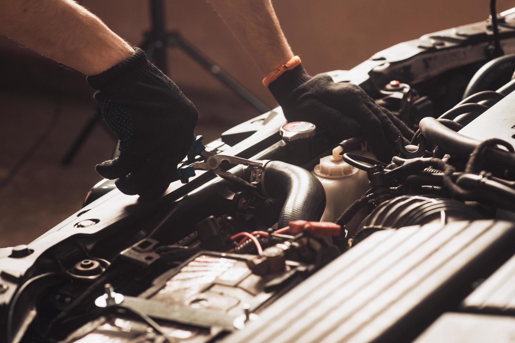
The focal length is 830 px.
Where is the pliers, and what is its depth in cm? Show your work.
Location: (215, 164)
Edge pixels: (180, 167), (261, 168)
Span in the image = sqrt((261 - 180)**2 + (168 - 167)**2) = 81 px
Real span ~ 9.4 cm
Depth = focal length * real span / span in the image = 830 * 9.4 / 81 = 96.3 cm
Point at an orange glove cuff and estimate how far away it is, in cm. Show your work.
Location: (281, 70)
Edge pixels: (262, 83), (300, 57)
Span in the image = sqrt((300 - 262)**2 + (83 - 57)**2) = 46 px
Real span ~ 6.5 cm
Depth = focal length * real span / span in the image = 830 * 6.5 / 46 = 117.3 cm
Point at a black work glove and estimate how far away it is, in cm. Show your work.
Location: (144, 125)
Edge pixels: (135, 49), (155, 196)
Span in the image = sqrt((155 - 135)**2 + (196 - 49)**2) = 148 px
Real span ~ 17.3 cm
Depth = focal length * real span / span in the image = 830 * 17.3 / 148 = 97.0 cm
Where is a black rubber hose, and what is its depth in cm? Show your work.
Location: (294, 192)
Edge pixels: (267, 162), (319, 219)
Span in the image = sqrt((319 - 267)**2 + (219 - 162)**2) = 77 px
Real span ~ 8.6 cm
Depth = focal length * real span / span in the image = 830 * 8.6 / 77 = 92.7 cm
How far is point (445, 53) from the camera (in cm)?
128.1
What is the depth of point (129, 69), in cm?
95.5
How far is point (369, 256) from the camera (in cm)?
73.8
